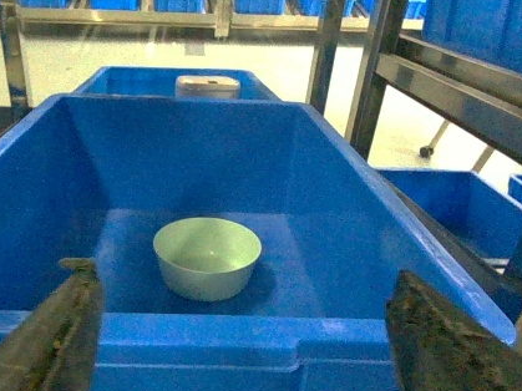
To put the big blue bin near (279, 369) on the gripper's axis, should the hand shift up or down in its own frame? down
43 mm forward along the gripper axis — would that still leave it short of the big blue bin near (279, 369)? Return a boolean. true
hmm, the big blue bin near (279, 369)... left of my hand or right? right
